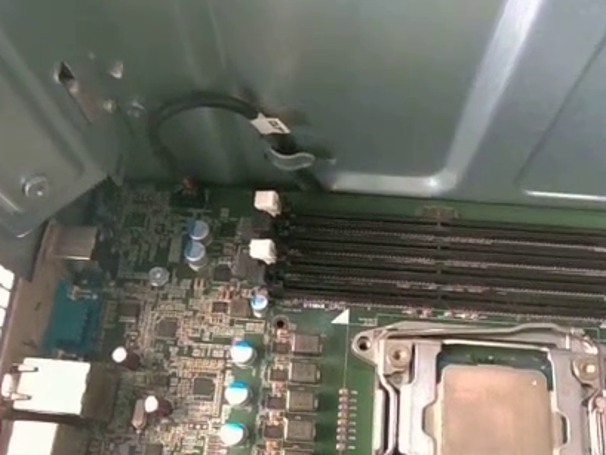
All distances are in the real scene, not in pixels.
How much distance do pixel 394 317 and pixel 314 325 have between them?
31mm

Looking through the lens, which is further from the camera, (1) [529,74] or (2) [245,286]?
(2) [245,286]

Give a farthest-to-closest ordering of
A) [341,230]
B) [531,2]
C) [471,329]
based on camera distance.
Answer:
[341,230]
[471,329]
[531,2]

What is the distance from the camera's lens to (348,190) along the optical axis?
247 millimetres

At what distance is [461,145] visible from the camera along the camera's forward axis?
8.37 inches

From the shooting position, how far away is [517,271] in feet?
0.743

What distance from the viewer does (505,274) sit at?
22.6cm

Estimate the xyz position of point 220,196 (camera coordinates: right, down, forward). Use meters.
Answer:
(-0.034, -0.013, 0.247)

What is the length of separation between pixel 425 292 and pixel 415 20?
0.104 meters

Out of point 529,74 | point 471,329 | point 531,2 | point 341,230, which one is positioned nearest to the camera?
point 531,2

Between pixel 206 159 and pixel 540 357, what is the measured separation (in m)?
0.147

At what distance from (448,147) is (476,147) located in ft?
0.036

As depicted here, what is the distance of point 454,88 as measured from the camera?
0.185 metres

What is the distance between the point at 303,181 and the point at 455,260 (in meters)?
0.069

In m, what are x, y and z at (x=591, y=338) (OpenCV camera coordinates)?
(0.109, 0.042, 0.213)

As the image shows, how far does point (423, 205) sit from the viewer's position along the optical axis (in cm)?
24.1

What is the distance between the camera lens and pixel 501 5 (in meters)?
0.152

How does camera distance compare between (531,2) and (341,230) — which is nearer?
(531,2)

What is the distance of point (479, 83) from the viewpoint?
0.181m

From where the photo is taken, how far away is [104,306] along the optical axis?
8.99 inches

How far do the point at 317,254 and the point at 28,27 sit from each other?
0.418ft

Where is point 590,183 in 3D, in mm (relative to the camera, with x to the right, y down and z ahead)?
(112, -17, 223)

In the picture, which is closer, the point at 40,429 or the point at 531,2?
the point at 531,2
